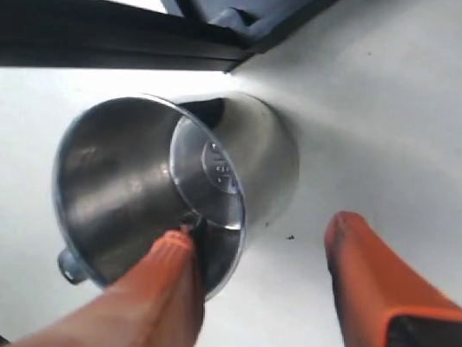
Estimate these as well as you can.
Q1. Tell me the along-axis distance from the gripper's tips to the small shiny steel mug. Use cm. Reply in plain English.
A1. Around 8.7 cm forward.

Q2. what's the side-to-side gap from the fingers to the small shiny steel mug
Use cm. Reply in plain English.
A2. Best guess: 6.0 cm to the left.

